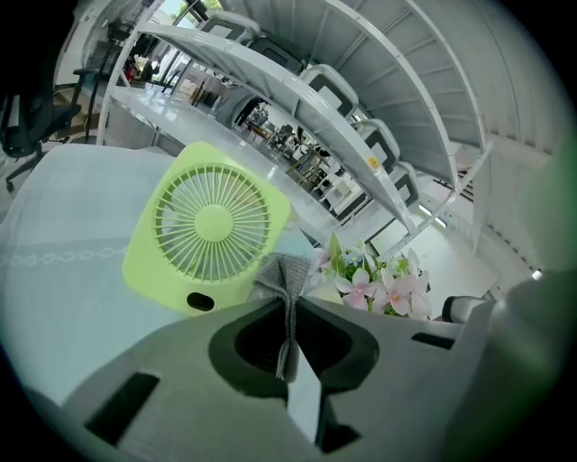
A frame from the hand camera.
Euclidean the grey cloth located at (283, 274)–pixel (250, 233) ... 0.059 meters
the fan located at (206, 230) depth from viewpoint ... 0.115 meters
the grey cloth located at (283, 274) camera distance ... 0.100 meters
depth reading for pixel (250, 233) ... 0.136 meters
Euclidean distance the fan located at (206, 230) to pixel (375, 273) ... 0.216 meters
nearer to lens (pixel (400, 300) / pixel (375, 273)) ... pixel (400, 300)
